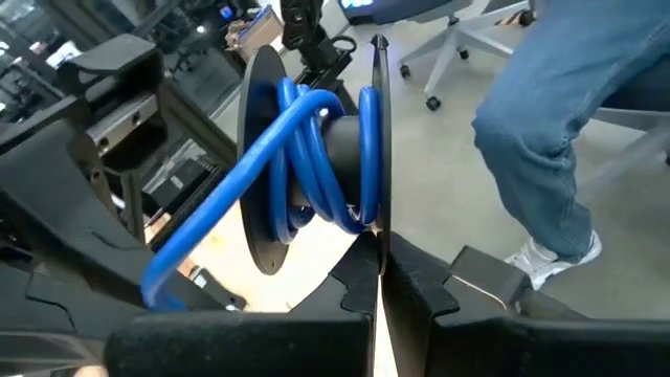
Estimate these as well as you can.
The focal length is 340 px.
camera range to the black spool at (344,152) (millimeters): 105
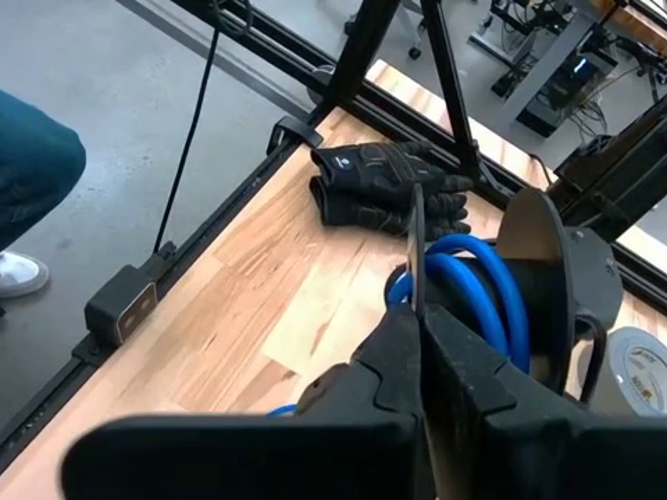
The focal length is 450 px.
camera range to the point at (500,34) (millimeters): 2937
